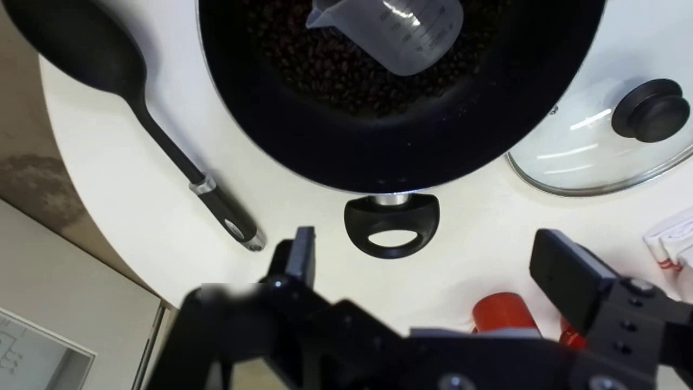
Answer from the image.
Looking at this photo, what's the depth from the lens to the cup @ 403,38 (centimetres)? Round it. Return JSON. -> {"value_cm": 28}
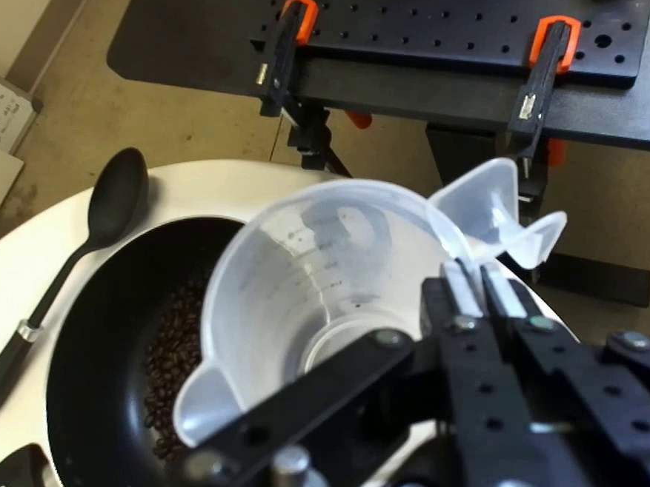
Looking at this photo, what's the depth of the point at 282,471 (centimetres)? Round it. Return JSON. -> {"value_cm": 9}
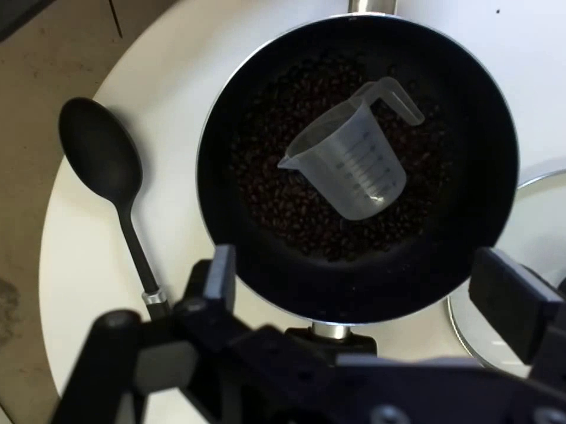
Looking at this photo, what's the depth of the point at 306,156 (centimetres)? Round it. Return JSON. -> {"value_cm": 36}
